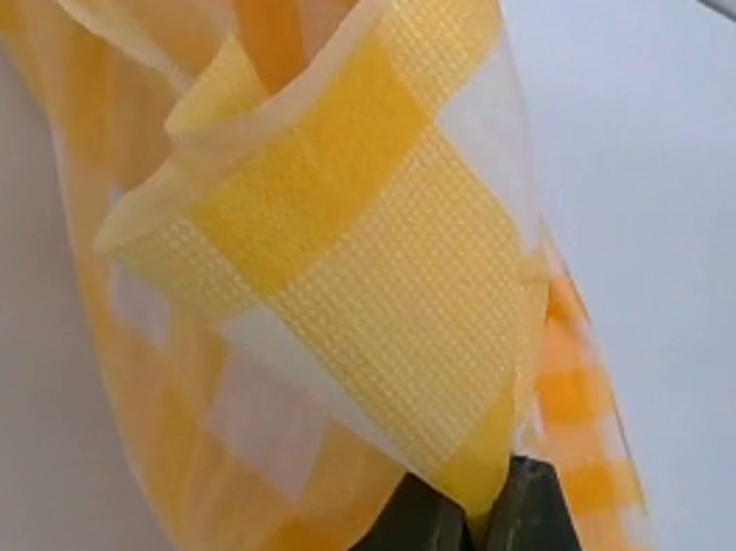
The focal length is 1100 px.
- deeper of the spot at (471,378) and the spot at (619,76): spot at (619,76)
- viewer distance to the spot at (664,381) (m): 0.626
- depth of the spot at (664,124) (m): 0.630
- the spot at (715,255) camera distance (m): 0.662
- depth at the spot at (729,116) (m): 0.672
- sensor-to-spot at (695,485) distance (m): 0.646
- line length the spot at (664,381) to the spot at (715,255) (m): 0.093
